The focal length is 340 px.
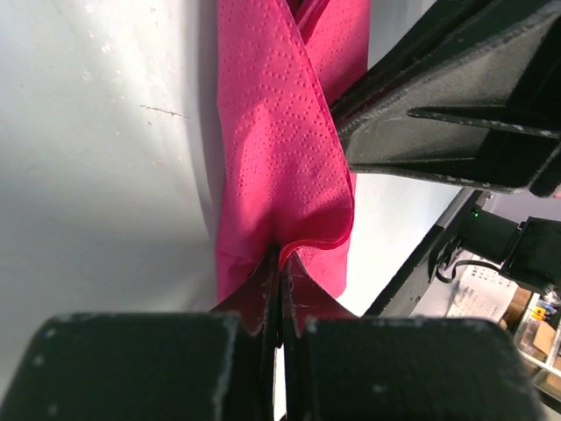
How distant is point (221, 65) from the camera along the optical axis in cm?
9.4

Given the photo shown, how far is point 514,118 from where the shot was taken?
0.114m

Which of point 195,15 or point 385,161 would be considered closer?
point 195,15

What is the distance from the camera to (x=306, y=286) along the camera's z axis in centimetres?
9.8

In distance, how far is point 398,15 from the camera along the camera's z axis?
0.524ft

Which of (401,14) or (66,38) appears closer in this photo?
(66,38)

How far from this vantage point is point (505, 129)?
0.114 metres

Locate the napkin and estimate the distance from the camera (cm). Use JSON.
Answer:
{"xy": [280, 158], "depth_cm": 10.7}

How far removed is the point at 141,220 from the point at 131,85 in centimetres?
3.9

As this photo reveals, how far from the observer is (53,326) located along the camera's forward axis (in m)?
0.034

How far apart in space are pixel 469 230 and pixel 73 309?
1.596 feet

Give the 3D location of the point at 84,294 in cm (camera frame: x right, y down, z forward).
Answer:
(-5.7, 2.3, 9.8)

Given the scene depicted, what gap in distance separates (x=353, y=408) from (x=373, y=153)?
101 millimetres

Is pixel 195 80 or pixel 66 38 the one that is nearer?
pixel 66 38

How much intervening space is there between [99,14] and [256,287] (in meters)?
0.076

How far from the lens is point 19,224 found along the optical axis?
0.258ft

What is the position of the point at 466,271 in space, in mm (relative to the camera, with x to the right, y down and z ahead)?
(443, 140, 822)

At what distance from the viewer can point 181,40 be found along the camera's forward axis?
0.291ft
